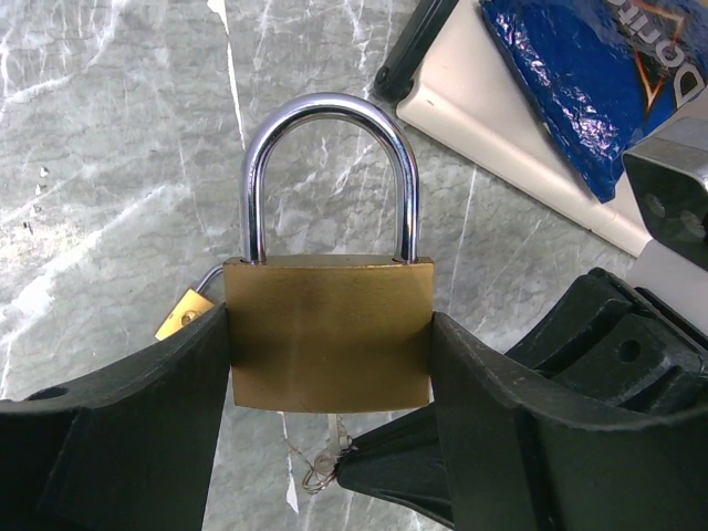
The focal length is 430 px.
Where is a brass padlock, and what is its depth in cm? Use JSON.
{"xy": [330, 329], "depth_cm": 13.5}
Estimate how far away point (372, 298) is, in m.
0.133
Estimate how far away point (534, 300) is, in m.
0.376
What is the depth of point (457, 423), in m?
0.105
